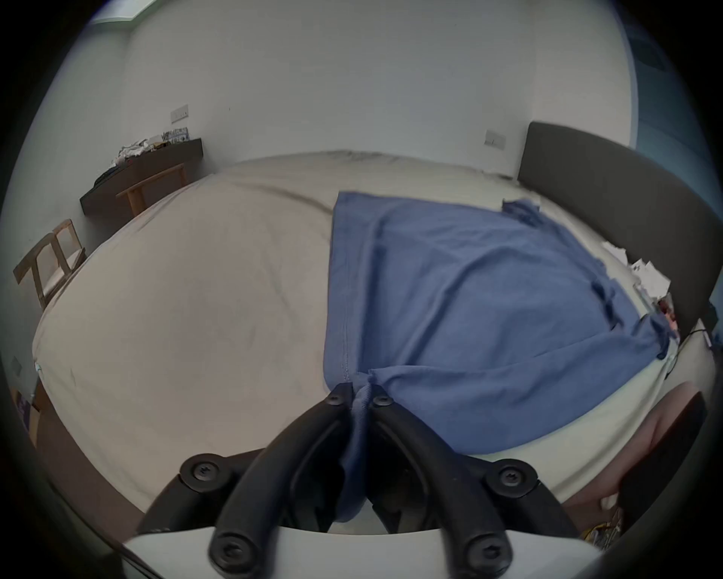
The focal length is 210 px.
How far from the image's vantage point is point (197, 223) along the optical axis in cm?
33.9

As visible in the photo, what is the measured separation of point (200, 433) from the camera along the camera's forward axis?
0.097m

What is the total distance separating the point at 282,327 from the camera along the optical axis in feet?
0.567

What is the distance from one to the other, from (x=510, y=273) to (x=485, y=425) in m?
0.195

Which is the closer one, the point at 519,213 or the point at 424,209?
the point at 424,209

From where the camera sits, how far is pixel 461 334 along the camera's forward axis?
161 millimetres

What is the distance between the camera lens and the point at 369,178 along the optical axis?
585mm

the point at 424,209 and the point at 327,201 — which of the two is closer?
the point at 424,209

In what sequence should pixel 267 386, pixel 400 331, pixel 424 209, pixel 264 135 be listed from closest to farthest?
pixel 267 386
pixel 400 331
pixel 424 209
pixel 264 135

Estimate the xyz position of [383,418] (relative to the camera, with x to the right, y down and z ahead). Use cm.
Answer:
(0.8, 4.8, 7.1)

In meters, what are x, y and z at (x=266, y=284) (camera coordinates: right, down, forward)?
(-0.100, -0.006, 0.211)

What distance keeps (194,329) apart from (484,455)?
0.256 metres

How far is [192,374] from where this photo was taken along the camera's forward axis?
129 mm

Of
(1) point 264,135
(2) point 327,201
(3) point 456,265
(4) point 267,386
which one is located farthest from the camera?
(1) point 264,135

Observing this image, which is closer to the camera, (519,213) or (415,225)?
(415,225)

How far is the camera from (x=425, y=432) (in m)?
0.062

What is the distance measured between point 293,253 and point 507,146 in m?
1.680

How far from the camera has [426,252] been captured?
0.250 metres

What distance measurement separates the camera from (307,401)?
12.8 cm

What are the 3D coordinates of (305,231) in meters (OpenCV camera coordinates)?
(-0.083, -0.088, 0.302)

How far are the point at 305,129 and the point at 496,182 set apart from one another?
114.6cm

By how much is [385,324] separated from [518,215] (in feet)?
1.694

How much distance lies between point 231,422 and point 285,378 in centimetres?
5.1
